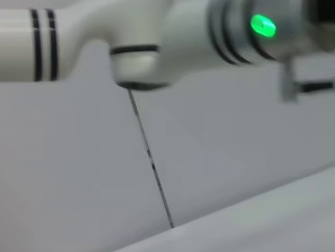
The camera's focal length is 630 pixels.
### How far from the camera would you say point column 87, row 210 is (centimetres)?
94.4 cm

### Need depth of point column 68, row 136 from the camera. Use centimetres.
92.9 cm

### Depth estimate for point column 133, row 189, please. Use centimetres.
94.9 cm

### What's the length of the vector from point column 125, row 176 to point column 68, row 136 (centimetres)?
10.1 cm

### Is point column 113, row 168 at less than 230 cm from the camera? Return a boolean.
True

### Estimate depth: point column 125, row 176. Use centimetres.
94.5 cm

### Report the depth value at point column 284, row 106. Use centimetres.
96.0 cm

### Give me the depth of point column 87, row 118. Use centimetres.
93.0 cm

